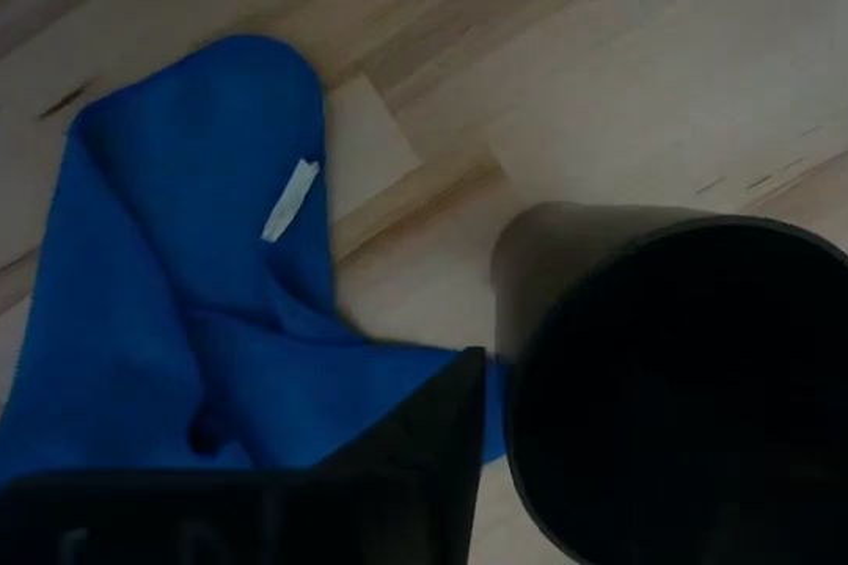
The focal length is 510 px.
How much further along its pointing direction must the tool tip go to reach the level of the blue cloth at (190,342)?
3.4 in.
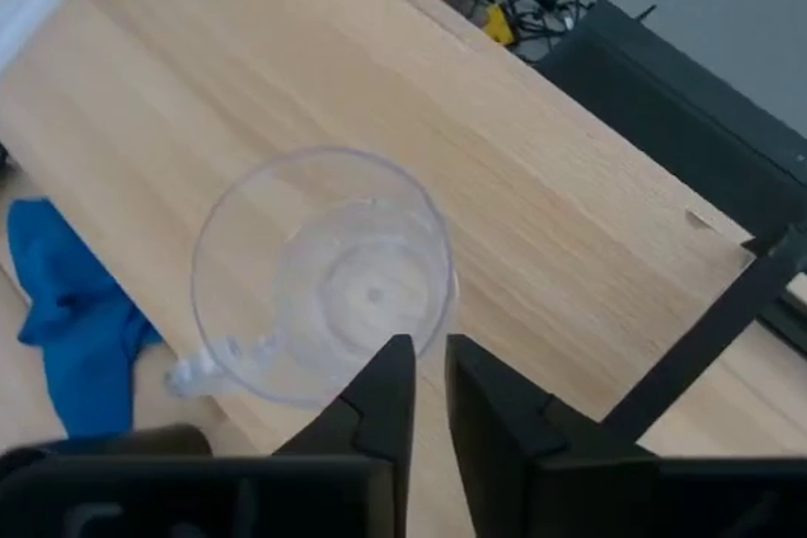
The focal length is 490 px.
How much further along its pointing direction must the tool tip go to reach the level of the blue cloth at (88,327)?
10.4 in.
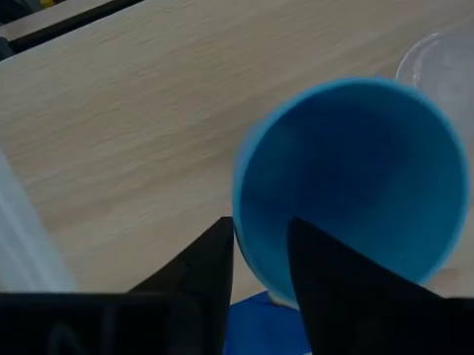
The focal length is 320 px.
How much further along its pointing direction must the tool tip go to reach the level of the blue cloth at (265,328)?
7.9 in.
